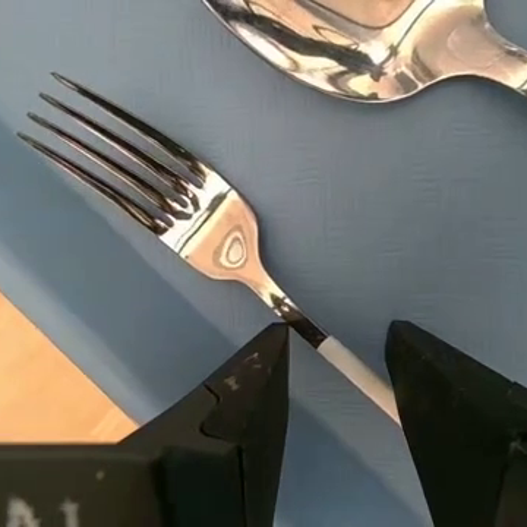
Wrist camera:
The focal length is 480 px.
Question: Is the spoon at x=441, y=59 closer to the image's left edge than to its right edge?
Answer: No

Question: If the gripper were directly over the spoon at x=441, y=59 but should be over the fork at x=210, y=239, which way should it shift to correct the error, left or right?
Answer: Left

